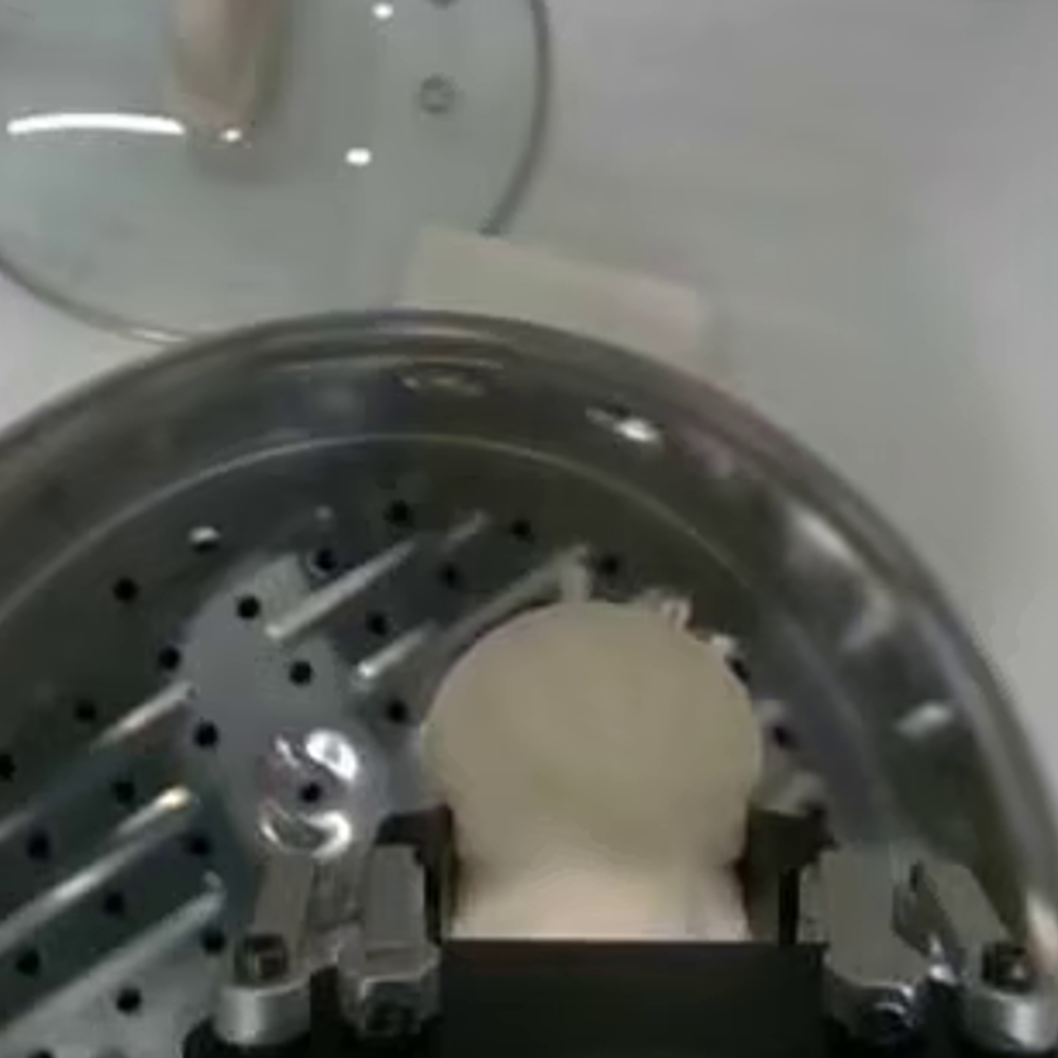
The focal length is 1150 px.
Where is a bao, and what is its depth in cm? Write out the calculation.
Pixel: (587, 766)
Edge pixels: (425, 761), (763, 761)
Apparent span = 763 − 425 = 338 px
Physical span ≈ 6.9 cm
Depth = focal length × physical span / apparent span = 1150 × 6.9 / 338 = 23.5 cm
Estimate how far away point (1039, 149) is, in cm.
56.3
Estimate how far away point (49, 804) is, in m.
0.291
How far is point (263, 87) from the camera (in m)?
0.491
